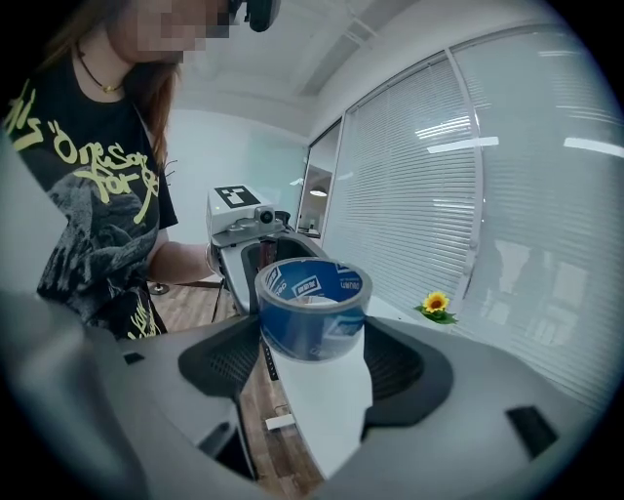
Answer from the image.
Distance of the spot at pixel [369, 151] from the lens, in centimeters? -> 91.7
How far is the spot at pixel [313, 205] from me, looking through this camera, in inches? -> 75.1
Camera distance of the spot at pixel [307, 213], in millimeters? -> 2019
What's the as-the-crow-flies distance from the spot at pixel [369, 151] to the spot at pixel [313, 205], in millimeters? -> 1079
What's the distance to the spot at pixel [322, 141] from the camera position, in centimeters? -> 171.0
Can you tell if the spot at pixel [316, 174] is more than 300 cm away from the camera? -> no
